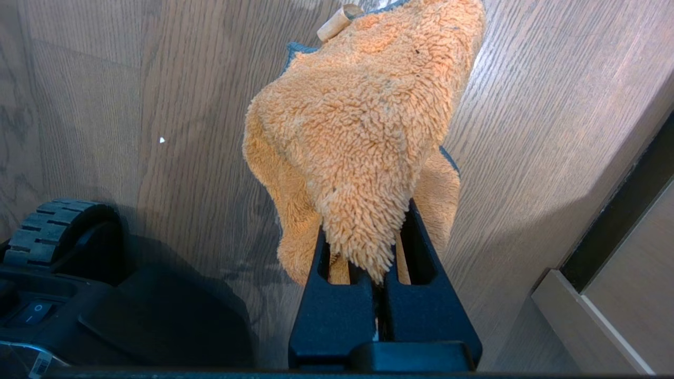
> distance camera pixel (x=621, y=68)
36.0 centimeters.
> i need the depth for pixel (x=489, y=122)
39.3 centimeters.
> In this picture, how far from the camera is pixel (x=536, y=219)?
44.5 centimeters.
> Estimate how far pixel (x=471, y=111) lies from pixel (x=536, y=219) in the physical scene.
17.9 centimeters.
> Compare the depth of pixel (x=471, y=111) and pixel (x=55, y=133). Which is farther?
Pixel (x=55, y=133).
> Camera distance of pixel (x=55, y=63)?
40.7 centimeters.
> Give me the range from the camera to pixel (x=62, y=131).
44.8 centimeters.
